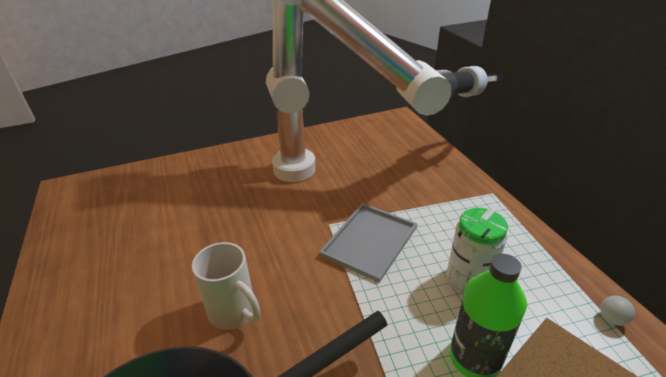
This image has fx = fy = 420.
Operator: what depth is the bottle at <488, 319> at
Measure in millimetres. Tell me briefly.
Robot: About 457 mm from the camera.
Operator: How far is the mug at <226, 290> from where the picture was taken in millimetres? Tell me briefly.
Robot: Roughly 548 mm from the viewpoint.
Operator: Looking at this photo, what's the depth of the jar at <475, 245> in millimetres? Tell me briefly.
Robot: I'd estimate 571 mm.
Operator: Please compare point <137, 166> and the ball at <617, 310> and say which is nearer to the camera. Tell me briefly.
Robot: The ball at <617, 310>.
Operator: Can you tell how far point <169, 320> is from the camera in millimetres? Tell me briefly.
Robot: Depth: 610 mm.
Operator: Tell me the distance from the camera to point <425, 369>. Measure in millimetres. Tell me briefly.
Robot: I'd say 541 mm.
Operator: How much farther from the viewer is point <378, 193> than point <635, 328> in millimetres? Tell me briefly.
Robot: Approximately 253 mm.
Operator: Could you estimate how far point <372, 216> is from the camera in millimetres? Tell me briefly.
Robot: About 775 mm.
